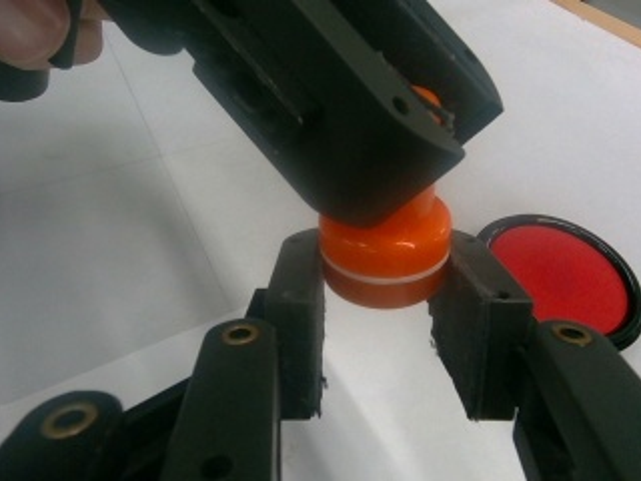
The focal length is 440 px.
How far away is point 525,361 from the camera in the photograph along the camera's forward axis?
68 millimetres

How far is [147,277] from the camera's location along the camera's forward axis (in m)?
0.174

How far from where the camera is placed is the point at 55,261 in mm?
177

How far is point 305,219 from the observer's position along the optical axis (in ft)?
0.655

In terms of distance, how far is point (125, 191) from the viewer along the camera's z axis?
0.204 meters

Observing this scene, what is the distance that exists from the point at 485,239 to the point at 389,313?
0.053 meters

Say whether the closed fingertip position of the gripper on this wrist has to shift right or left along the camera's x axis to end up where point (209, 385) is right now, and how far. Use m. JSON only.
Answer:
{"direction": "left", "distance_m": 0.028}

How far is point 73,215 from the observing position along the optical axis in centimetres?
19.3

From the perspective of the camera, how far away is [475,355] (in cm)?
7.2

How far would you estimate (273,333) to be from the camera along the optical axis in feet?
0.226

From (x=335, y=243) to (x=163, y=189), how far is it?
0.504 feet

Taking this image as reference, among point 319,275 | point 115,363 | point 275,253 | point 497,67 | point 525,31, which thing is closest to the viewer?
point 319,275

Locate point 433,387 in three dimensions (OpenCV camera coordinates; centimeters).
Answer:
(4.0, 5.1, 14.9)

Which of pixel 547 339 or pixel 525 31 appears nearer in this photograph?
pixel 547 339

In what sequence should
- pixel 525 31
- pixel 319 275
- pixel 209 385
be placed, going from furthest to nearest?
1. pixel 525 31
2. pixel 319 275
3. pixel 209 385

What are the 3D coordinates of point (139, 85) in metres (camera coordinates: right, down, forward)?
(-0.106, -0.091, 0.260)

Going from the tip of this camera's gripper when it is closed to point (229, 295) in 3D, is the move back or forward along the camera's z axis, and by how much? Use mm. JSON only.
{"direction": "forward", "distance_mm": 59}

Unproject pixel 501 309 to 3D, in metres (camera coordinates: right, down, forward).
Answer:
(0.029, 0.011, 0.069)

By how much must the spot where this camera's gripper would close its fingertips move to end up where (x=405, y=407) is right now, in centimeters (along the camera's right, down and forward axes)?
(1.5, 5.0, 3.3)

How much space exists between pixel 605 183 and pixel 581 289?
0.315ft

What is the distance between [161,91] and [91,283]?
0.443 ft

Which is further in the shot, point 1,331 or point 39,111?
point 39,111

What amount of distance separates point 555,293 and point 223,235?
0.450 feet

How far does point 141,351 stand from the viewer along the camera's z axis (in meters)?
0.153

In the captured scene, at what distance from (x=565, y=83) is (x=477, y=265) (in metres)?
0.286

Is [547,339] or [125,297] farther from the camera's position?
[125,297]

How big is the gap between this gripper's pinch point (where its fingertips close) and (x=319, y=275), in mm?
34
